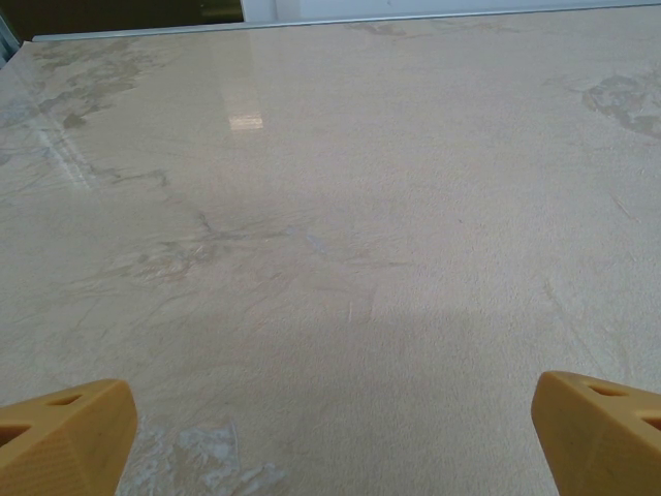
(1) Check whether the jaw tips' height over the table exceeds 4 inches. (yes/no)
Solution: No
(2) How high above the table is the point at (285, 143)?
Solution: It's 0.0 inches up.
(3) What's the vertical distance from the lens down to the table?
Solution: It's 6.4 inches up.
